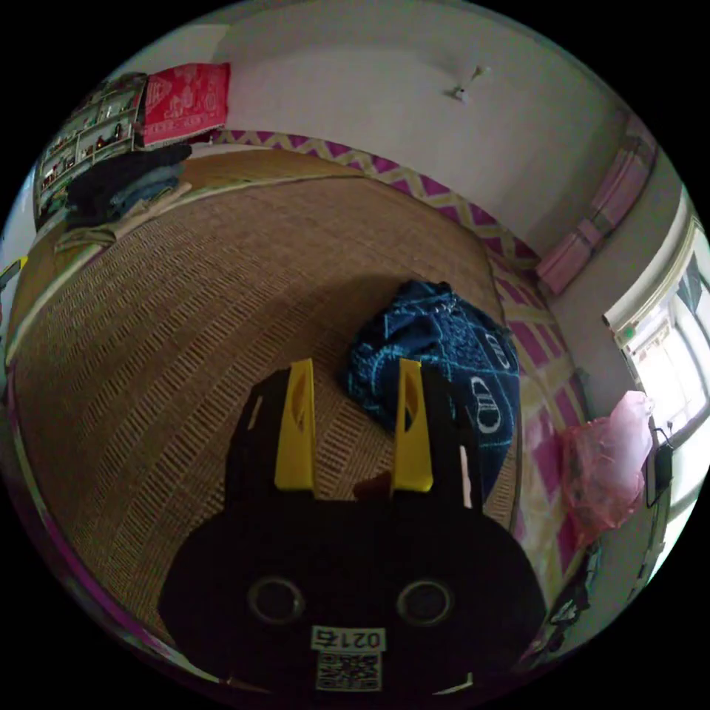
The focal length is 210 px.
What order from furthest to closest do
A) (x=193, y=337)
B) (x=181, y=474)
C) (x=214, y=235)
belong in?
(x=214, y=235), (x=193, y=337), (x=181, y=474)

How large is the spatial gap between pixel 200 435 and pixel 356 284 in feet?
1.305

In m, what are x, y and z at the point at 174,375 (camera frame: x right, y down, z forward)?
(-0.242, 0.017, 0.217)

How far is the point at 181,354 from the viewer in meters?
0.235

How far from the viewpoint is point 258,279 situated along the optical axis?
1.169 ft

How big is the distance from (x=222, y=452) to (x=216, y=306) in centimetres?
23.0

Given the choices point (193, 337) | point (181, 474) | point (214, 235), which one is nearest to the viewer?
point (181, 474)

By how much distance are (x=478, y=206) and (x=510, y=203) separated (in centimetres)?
30.1

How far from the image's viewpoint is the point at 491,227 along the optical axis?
1345 millimetres

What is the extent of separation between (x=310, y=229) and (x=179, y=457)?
59.9 centimetres

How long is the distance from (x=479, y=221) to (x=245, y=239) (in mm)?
1839

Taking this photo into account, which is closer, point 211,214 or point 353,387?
point 353,387

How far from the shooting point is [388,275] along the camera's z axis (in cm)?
50.9

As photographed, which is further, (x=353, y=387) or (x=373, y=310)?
(x=373, y=310)

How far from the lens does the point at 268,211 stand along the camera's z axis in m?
0.518

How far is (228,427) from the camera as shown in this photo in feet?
0.705

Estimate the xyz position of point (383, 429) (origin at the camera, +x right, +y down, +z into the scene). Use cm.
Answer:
(3.7, 9.2, 28.1)

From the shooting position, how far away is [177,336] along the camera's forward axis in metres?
0.244

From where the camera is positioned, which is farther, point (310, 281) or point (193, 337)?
point (310, 281)

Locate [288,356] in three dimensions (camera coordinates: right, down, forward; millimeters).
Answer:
(-98, -9, 292)

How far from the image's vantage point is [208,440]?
0.647ft

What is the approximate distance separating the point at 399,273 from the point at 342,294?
8.75 inches

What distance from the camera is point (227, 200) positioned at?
497 millimetres
